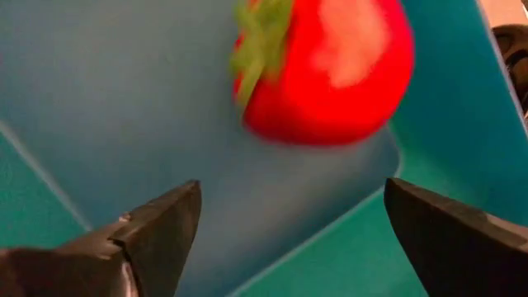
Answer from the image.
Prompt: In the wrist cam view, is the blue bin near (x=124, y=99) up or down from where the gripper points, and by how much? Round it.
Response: 3 cm up.

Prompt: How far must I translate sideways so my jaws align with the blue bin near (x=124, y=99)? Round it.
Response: 8 cm to the left.

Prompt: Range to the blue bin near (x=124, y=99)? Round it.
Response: About 13 cm.

